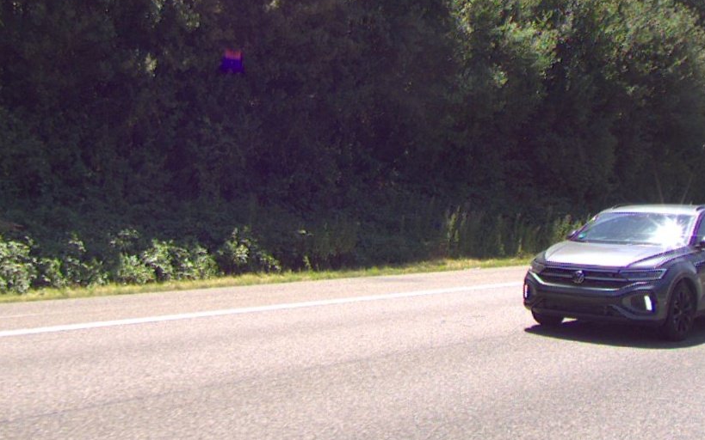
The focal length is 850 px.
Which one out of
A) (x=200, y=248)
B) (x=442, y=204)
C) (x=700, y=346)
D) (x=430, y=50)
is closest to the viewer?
(x=700, y=346)

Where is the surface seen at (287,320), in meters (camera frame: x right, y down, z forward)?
(-0.84, 1.23, 10.89)

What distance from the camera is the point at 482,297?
14.3 m

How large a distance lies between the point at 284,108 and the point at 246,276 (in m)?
8.99

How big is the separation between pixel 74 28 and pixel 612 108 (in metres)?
26.0

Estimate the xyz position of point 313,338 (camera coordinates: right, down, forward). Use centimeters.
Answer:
(-45, 126, 955)

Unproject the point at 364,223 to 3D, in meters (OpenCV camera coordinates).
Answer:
(0.29, 0.09, 25.22)

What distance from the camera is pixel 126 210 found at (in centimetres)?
2001

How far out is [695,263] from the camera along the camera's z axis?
420 inches

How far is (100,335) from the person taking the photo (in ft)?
30.6

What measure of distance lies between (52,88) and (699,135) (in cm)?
3236

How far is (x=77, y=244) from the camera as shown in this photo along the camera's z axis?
1636cm

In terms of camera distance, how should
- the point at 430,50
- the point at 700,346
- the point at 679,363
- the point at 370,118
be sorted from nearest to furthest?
the point at 679,363
the point at 700,346
the point at 430,50
the point at 370,118

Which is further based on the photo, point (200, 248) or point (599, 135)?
point (599, 135)

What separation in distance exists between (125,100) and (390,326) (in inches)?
503

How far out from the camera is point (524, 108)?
35603 millimetres

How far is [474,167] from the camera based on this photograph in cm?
3381

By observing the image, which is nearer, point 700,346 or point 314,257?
point 700,346

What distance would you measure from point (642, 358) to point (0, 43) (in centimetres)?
1727

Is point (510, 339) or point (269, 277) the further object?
point (269, 277)

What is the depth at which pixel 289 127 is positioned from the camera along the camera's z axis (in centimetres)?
2506

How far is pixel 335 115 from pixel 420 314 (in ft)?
57.7

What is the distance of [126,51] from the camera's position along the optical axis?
66.5 ft
